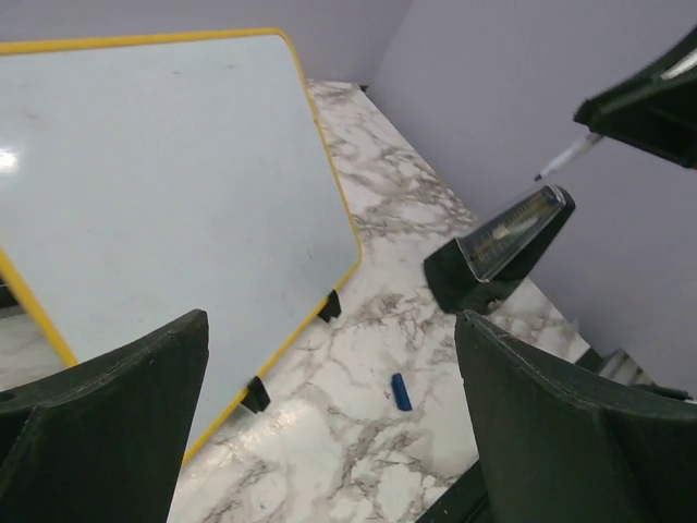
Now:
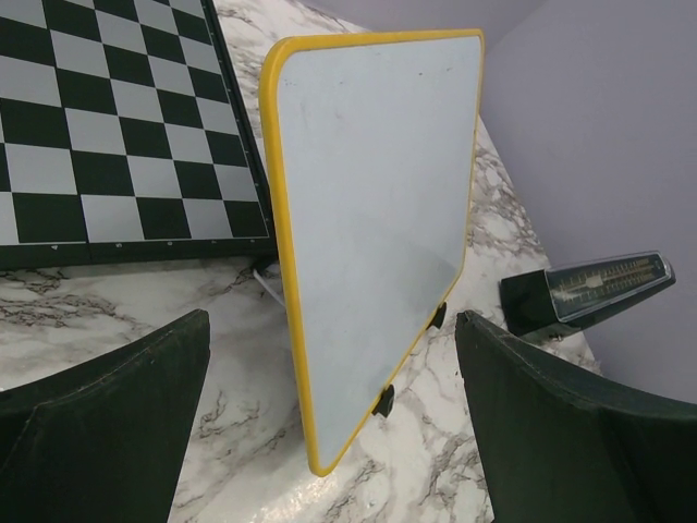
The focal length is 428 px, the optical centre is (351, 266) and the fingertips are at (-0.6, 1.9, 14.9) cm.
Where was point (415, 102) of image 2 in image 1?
[178, 98]
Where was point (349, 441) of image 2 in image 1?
[202, 439]
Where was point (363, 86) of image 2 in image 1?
[67, 88]
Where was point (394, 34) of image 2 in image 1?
[105, 39]
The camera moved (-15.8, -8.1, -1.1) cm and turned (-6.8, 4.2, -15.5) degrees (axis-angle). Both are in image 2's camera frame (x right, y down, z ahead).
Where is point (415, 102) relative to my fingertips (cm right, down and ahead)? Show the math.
Match in image 1: (178, 98)
Lens distortion: small
Corrected for the turn = (178, 98) rotated by (6.8, -4.2, 15.5) degrees = (192, -19)
Shift in x = 192 - 415 = -223 px
Pixels from centre = 192 - 351 = -159 px
Depth = (focal length × move right - pixels from centre × move ahead) / shift = (428 × (-15.8) - (-159) × (-1.1)) / (-223) = (-6762.4 - 174.9) / (-223) = -6937.3 / (-223) = 31.1 cm
Right of the camera = (x - centre x) × depth / focal length = (415 - 351) × 31.1 / 428 = 4.7 cm
Down from the camera = (y - centre y) × depth / focal length = (102 - 266) × 31.1 / 428 = -11.9 cm
From the fingertips = (right, down, depth) - fingertips = (4.7, -11.9, 31.1) - (-0.6, 1.9, 14.9) = (5.3, -13.8, 16.2) cm
Between the fingers? no
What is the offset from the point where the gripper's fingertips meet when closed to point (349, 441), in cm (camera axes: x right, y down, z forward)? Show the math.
Match in image 1: (202, 439)
Lens distortion: small
Corrected for the turn = (202, 439) rotated by (6.8, -4.2, 15.5) degrees = (138, 338)
Shift in x = 138 - 349 = -211 px
Pixels from centre = 138 - 351 = -213 px
Depth = (focal length × move right - pixels from centre × move ahead) / shift = (428 × (-15.8) - (-213) × (-1.1)) / (-211) = (-6762.4 - 234.3) / (-211) = -6996.7 / (-211) = 33.2 cm
Right of the camera = (x - centre x) × depth / focal length = (349 - 351) × 33.2 / 428 = -0.2 cm
Down from the camera = (y - centre y) × depth / focal length = (441 - 266) × 33.2 / 428 = 13.6 cm
From the fingertips = (right, down, depth) - fingertips = (-0.2, 13.6, 33.2) - (-0.6, 1.9, 14.9) = (0.4, 11.7, 18.3) cm
Between the fingers? no
